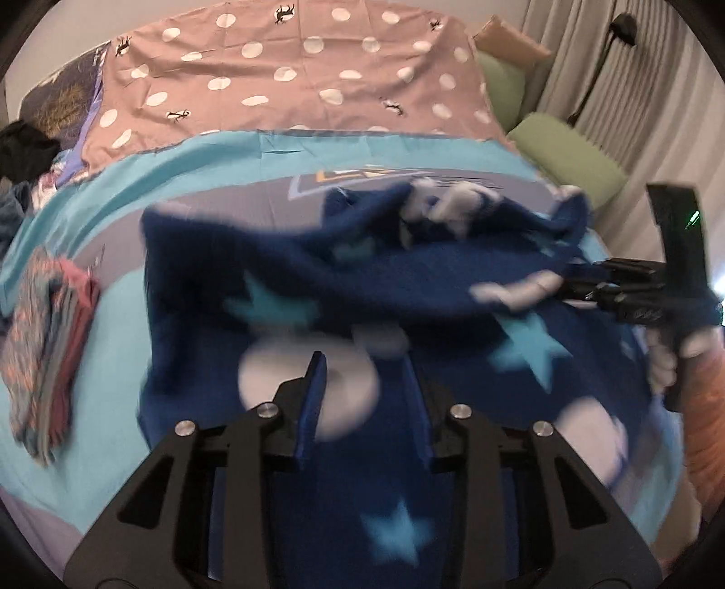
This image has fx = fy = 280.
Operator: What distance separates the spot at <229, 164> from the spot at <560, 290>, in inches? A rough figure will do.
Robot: 21 in
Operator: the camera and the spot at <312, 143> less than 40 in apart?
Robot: Yes
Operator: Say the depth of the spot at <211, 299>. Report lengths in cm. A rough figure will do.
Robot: 13 cm
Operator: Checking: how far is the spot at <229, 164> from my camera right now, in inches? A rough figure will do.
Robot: 18 in
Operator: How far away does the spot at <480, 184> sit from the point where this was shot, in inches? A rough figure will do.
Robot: 16 in
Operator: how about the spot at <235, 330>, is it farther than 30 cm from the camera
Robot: No
